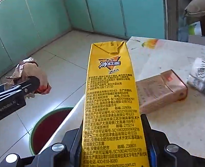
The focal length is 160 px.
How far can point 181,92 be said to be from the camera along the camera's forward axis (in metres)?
0.225

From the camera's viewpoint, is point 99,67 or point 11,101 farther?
point 11,101

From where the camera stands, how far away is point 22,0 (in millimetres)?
1285

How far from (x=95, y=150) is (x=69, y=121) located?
186 mm

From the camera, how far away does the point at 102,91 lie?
0.111 metres

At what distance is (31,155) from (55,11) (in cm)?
150.6

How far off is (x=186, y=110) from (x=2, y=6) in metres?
1.663

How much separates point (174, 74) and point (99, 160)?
22.1cm

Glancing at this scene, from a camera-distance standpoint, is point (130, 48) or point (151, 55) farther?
point (130, 48)

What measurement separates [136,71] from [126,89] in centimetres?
21.3

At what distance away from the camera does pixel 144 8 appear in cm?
100.0

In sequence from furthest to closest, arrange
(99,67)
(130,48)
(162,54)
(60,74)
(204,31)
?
(60,74), (204,31), (130,48), (162,54), (99,67)

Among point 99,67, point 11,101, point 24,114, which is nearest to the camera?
point 99,67

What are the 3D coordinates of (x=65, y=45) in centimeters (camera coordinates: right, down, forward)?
(-39.4, -39.2, 157.7)

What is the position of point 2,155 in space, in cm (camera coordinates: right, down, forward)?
(-61.3, 43.1, 73.6)

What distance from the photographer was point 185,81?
0.261 m

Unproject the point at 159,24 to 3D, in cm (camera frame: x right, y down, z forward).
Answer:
(39.3, -41.9, 99.8)

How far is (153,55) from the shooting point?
13.45 inches

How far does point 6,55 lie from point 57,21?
0.701 metres

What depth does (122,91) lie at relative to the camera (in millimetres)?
110

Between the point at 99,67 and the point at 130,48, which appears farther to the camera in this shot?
the point at 130,48

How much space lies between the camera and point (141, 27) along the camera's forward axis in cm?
113.0

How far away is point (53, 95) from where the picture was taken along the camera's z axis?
102.9cm
